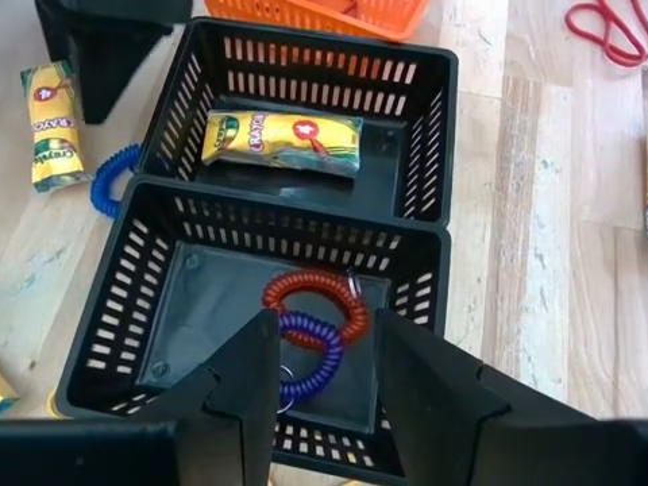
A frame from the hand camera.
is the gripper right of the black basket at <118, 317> yes
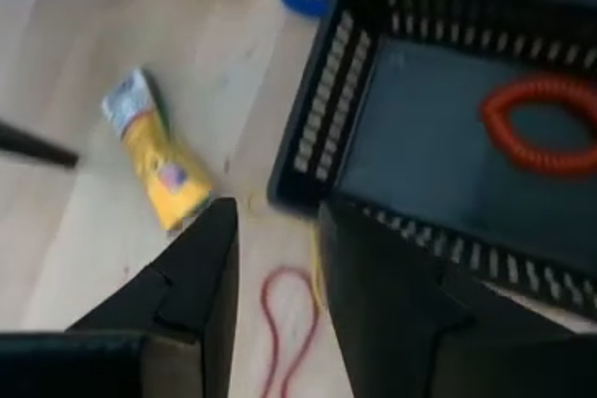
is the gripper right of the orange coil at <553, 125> no
